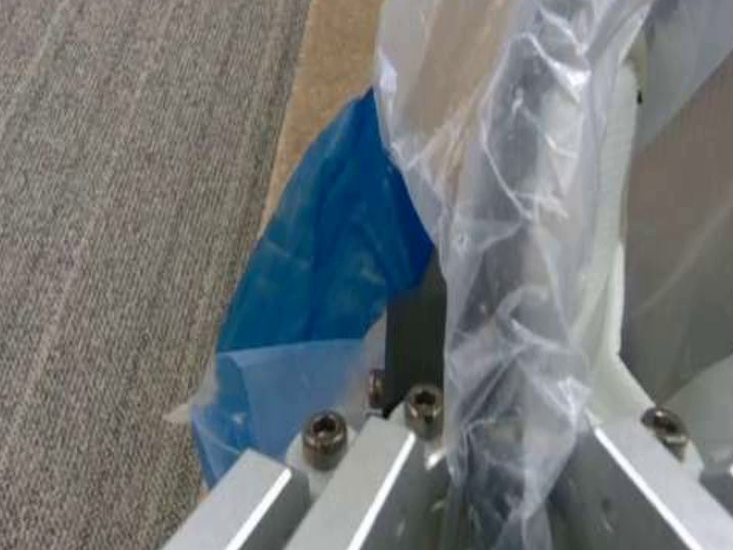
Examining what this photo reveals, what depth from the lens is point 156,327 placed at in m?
0.456

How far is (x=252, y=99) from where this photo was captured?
550 mm

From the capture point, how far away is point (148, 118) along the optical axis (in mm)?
532

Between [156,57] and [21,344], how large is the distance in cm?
25.7

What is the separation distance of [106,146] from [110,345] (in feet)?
0.531

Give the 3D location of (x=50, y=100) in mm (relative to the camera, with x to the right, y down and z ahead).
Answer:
(-317, -132, 531)

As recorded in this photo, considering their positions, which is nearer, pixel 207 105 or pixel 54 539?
pixel 54 539

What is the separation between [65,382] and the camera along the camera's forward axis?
43.4 cm

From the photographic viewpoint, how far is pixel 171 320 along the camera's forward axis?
0.459 meters

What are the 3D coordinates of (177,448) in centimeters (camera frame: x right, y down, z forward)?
(-15.4, 10.7, 42.1)

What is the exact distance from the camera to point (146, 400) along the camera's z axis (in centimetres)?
43.3

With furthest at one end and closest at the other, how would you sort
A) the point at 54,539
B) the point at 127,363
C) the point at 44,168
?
the point at 44,168 > the point at 127,363 > the point at 54,539

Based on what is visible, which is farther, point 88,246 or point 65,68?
point 65,68

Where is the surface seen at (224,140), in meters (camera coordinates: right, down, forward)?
(-0.144, -0.104, 0.530)

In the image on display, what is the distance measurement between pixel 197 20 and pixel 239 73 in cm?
7.7

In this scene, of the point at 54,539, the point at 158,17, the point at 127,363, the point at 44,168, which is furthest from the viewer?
the point at 158,17

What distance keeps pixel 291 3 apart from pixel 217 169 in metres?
0.193

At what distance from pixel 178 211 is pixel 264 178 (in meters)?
0.085

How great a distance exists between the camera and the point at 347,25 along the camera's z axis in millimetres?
587

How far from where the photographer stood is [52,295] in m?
0.460

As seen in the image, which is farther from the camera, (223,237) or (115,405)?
(223,237)

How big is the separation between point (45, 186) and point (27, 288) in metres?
0.081

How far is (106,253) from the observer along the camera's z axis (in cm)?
47.7
